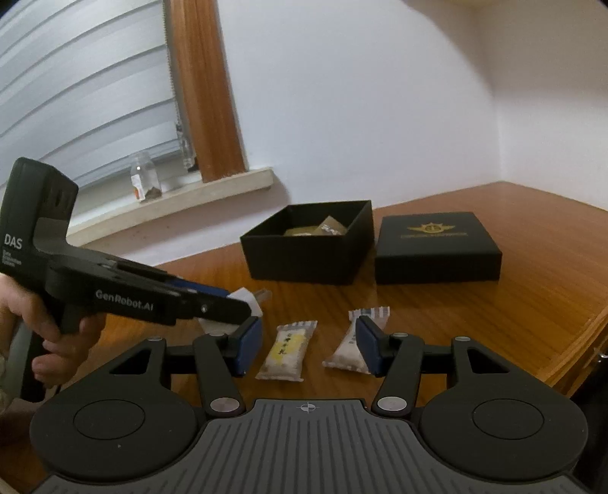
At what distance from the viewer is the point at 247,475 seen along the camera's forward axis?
37mm

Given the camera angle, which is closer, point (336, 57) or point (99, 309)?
point (99, 309)

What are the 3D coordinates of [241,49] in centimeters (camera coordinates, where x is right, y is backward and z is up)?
(-11.0, -37.4, 33.5)

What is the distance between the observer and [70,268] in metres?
0.11

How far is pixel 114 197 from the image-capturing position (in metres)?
0.46

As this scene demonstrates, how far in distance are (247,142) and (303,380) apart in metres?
0.38

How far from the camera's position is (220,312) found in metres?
0.18

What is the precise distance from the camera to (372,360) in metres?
0.10

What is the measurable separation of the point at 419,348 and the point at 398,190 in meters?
0.49

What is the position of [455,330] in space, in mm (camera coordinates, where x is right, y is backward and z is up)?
(115, -197, -61)

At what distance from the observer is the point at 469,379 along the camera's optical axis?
0.06m

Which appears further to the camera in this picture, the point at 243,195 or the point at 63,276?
the point at 243,195

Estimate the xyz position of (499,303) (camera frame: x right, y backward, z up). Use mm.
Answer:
(169, -209, -45)

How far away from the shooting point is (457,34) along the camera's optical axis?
429 mm

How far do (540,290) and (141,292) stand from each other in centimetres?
32.1

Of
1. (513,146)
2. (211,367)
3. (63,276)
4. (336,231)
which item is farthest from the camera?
(513,146)

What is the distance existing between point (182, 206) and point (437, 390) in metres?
0.41

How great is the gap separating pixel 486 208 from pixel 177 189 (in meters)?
0.55

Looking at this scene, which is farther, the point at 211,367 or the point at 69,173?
the point at 69,173

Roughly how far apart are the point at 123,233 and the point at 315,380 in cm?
43.2

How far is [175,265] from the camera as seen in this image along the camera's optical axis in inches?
17.46

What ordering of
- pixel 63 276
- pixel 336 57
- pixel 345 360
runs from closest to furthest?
pixel 63 276 < pixel 345 360 < pixel 336 57

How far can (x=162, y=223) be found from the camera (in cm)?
44.4
